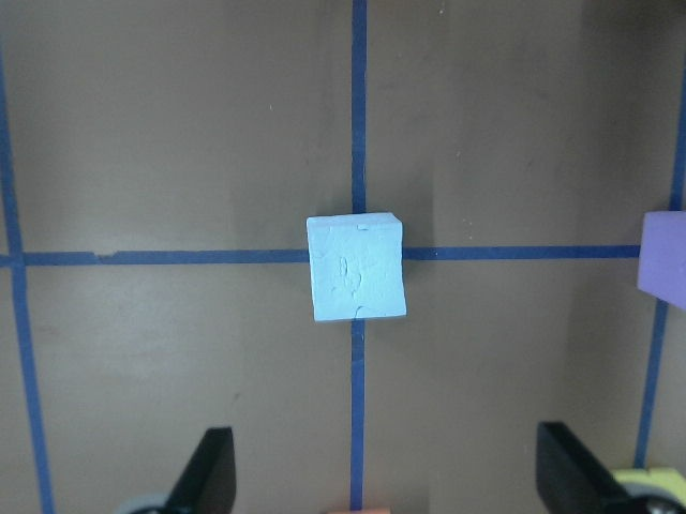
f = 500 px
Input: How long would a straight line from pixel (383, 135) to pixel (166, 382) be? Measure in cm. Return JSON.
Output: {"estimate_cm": 24.5}
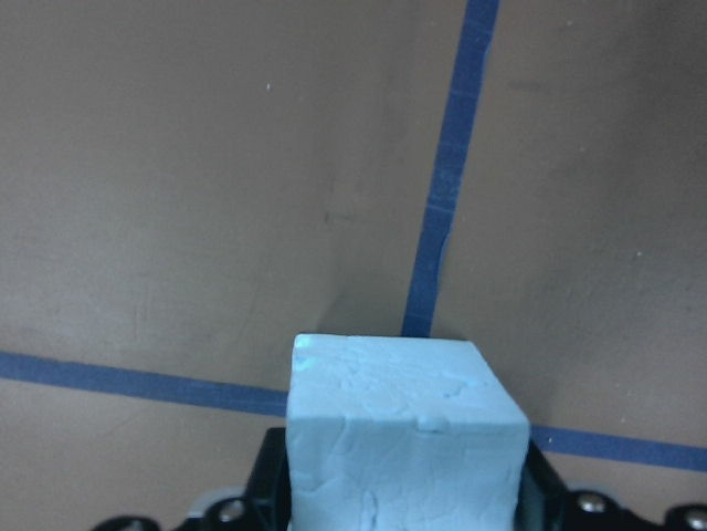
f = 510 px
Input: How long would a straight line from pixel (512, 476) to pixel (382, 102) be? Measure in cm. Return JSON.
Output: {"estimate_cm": 11.3}
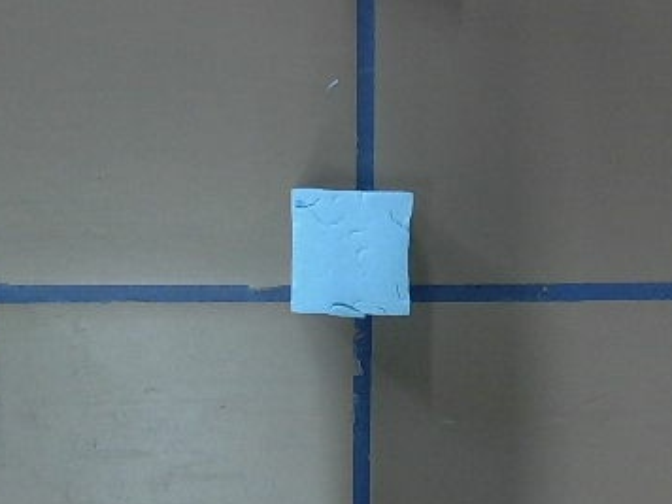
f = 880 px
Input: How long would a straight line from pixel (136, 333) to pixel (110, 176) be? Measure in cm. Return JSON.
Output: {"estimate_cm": 8.7}
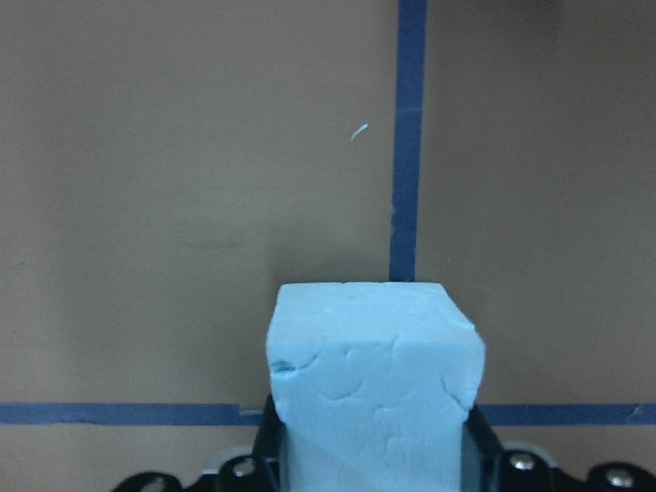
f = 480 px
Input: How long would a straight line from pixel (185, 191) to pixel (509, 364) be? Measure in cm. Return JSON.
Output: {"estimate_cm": 14.5}
